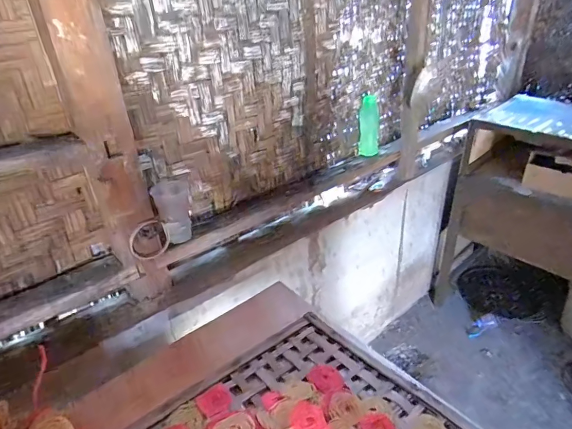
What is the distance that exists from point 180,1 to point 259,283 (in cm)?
68.2

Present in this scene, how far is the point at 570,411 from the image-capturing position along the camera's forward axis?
134.0 centimetres

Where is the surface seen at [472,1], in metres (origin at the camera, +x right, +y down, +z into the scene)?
(0.730, -0.831, 1.505)

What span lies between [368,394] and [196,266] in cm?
52.5

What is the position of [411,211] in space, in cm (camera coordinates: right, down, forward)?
(49.5, -1.1, 153.9)

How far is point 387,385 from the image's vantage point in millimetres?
760

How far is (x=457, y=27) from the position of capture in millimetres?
1519

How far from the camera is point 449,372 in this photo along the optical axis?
1.521 meters

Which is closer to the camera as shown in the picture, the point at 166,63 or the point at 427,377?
the point at 166,63

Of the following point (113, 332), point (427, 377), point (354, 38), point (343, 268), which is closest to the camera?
point (113, 332)

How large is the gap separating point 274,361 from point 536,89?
1.689 metres

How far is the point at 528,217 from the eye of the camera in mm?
1384

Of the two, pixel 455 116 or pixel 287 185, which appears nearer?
pixel 287 185

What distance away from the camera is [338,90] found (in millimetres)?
1187

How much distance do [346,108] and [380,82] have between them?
7.40 inches

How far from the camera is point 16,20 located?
661 millimetres

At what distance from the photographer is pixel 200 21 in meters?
0.841

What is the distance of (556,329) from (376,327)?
2.691 ft

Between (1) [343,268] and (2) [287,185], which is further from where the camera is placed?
(1) [343,268]

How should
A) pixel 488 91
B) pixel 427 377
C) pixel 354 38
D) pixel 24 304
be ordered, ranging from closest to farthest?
pixel 24 304 < pixel 354 38 < pixel 427 377 < pixel 488 91

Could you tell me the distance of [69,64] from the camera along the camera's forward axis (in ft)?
2.158

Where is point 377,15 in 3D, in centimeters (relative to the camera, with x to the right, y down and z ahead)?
(27.5, -59.2, 117.1)

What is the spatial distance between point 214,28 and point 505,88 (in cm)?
146.5
